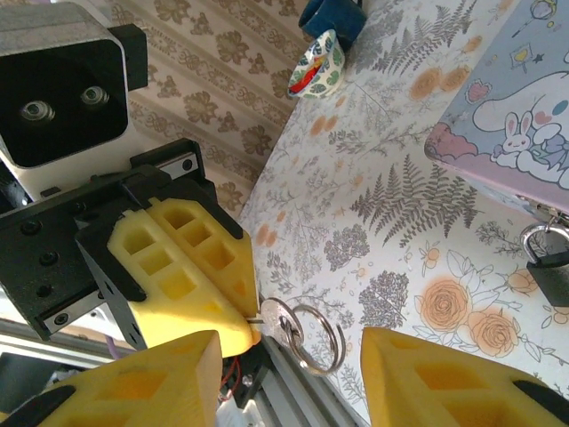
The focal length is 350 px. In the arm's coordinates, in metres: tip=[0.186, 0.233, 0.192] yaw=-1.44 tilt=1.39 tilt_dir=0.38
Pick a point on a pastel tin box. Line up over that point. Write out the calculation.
Pastel tin box: pixel (508, 116)
Where the gripper would land: below the image
Error right in the image ≈ 0.073 m
Error up in the image ≈ 0.134 m
Image right, in the arm's axes = (cos(yaw), sin(yaw)) = (cos(-1.44), sin(-1.44)) = (0.130, -0.991)
Image up, in the arm's axes = (-sin(yaw), cos(yaw)) = (0.991, 0.130)
Move = error right × image right + error up × image up = 0.073 × (0.130, -0.991) + 0.134 × (0.991, 0.130) = (0.142, -0.055) m
Target = tip + move = (0.186, 0.233) + (0.142, -0.055) = (0.328, 0.178) m
Distance to move = √(0.142² + (-0.055)²) = 0.152 m
Lined up to begin with (within 0.02 m)? 0.152 ≥ 0.02, so no
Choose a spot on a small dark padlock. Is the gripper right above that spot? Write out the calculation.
Small dark padlock: pixel (549, 271)
Where the gripper would land: below the image
Error right in the image ≈ 0.036 m
Error up in the image ≈ 0.070 m
Image right, in the arm's axes = (cos(yaw), sin(yaw)) = (cos(-1.44), sin(-1.44)) = (0.130, -0.991)
Image up, in the arm's axes = (-sin(yaw), cos(yaw)) = (0.991, 0.130)
Move = error right × image right + error up × image up = 0.036 × (0.130, -0.991) + 0.070 × (0.991, 0.130) = (0.074, -0.027) m
Target = tip + move = (0.186, 0.233) + (0.074, -0.027) = (0.260, 0.206) m
Distance to move = √(0.074² + (-0.027)²) = 0.079 m
Lined up (within 0.02 m)? 0.079 ≥ 0.02, so no
